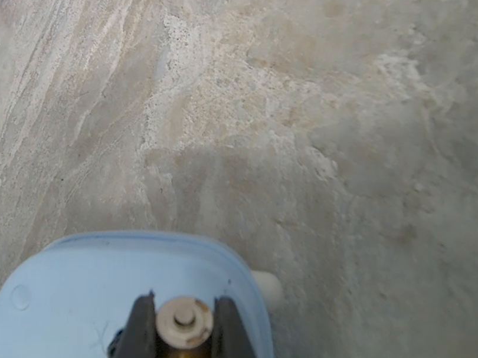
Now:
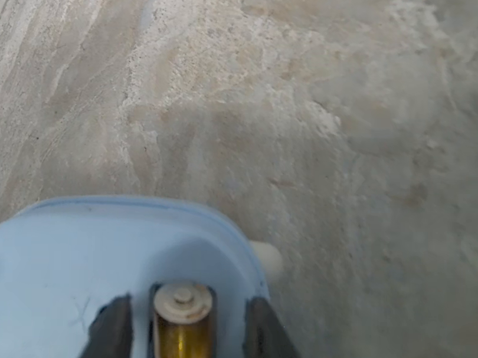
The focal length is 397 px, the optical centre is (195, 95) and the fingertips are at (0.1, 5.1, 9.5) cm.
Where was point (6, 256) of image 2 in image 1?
[36, 286]
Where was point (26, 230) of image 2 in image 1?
[53, 263]
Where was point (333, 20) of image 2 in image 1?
[327, 73]
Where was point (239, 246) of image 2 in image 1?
[242, 275]
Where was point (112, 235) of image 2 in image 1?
[128, 266]
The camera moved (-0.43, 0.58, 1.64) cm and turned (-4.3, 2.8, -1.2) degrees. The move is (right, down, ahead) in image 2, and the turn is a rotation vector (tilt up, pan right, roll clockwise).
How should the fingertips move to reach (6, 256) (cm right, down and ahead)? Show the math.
Match in image 1: (36, 286)
Lens distortion: small
Without the rotation = (36, 286) rotated by (4.3, -2.8, 1.2) degrees = (15, 251)
Shift in x = 15 - 6 = 9 px, too small to triangulate
Depth by eye ~ 10.4 cm
Right of the camera ~ -4.9 cm
Down from the camera ~ 3.9 cm
From the fingertips = (right, down, depth) - fingertips = (-4.9, 3.9, 10.4) - (0.1, 5.1, 9.5) = (-5.0, -1.2, 0.9) cm
If I closed now, would that point be between the fingertips? no
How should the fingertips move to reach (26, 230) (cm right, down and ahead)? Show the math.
Match in image 1: (53, 263)
Lens distortion: small
Without the rotation = (53, 263) rotated by (4.3, -2.8, 1.2) degrees = (32, 229)
Shift in x = 32 - 26 = 6 px, too small to triangulate
Depth by eye ~ 10.4 cm
Right of the camera ~ -4.4 cm
Down from the camera ~ 3.3 cm
From the fingertips = (right, down, depth) - fingertips = (-4.4, 3.3, 10.4) - (0.1, 5.1, 9.5) = (-4.5, -1.8, 0.9) cm
If I closed now, would that point be between the fingertips? no
